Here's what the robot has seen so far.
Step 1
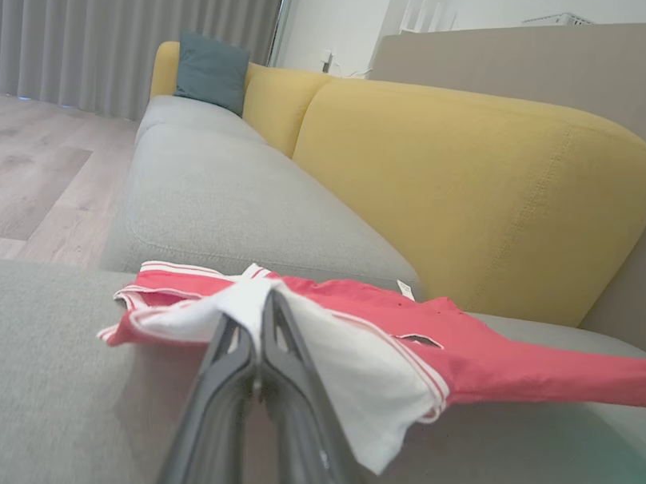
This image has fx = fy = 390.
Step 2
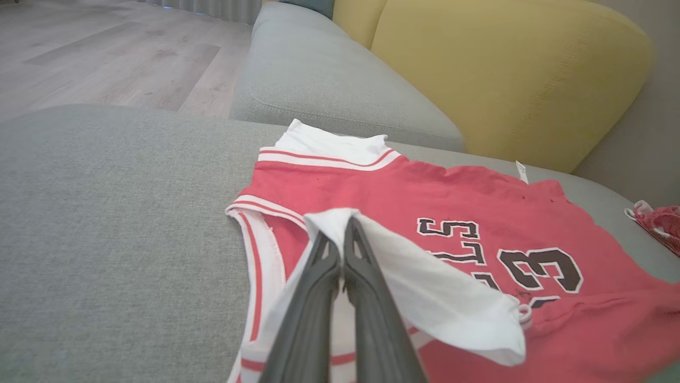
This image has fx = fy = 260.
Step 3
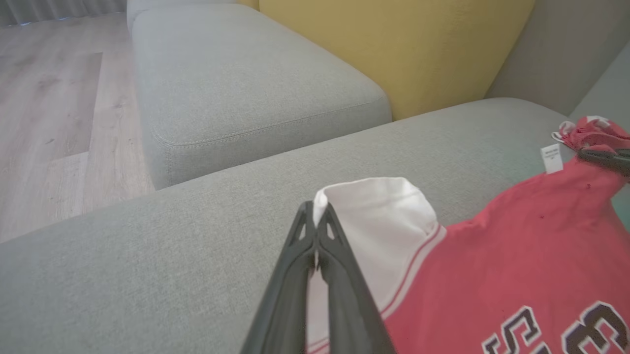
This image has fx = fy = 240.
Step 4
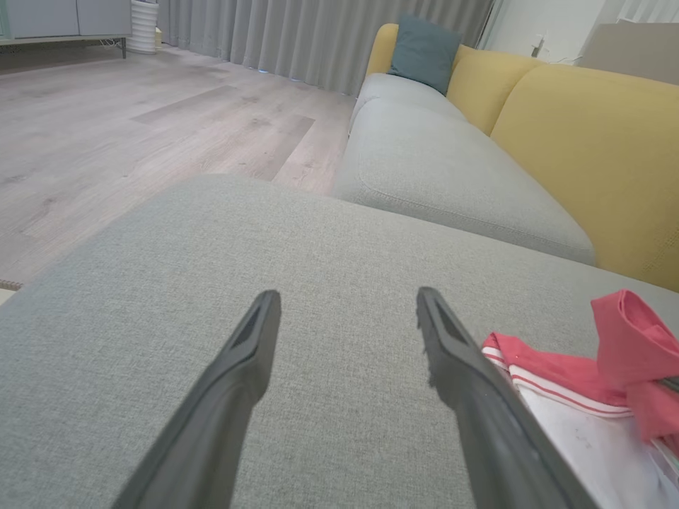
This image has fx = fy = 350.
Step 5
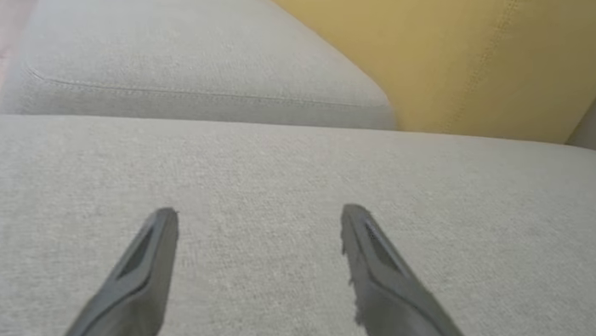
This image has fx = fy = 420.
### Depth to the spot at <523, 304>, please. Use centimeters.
The camera is separated from the spot at <523, 304> by 24.5 centimetres.

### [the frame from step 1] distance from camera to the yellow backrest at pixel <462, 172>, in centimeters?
The distance between the lens and the yellow backrest at pixel <462, 172> is 80.5 centimetres.

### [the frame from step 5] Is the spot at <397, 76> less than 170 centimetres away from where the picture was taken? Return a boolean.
True

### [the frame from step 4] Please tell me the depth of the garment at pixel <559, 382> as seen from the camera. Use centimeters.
The garment at pixel <559, 382> has a depth from the camera of 25.5 centimetres.

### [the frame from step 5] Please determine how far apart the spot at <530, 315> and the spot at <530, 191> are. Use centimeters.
As the crow flies, the spot at <530, 315> to the spot at <530, 191> is 17.5 centimetres.

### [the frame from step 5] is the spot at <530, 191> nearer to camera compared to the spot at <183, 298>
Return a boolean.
False

